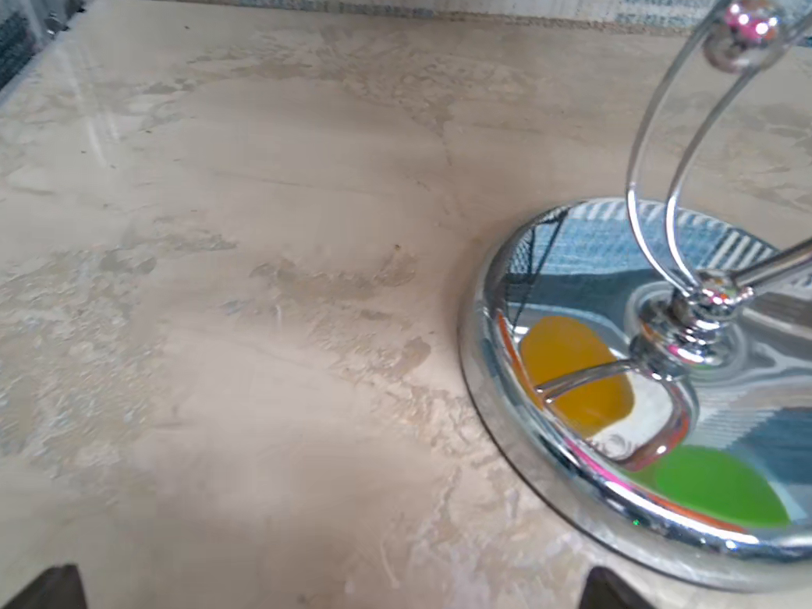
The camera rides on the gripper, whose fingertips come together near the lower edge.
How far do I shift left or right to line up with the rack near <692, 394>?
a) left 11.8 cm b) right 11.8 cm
b) right 11.8 cm
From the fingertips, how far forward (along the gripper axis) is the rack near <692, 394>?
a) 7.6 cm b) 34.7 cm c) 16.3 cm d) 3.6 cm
a) 7.6 cm
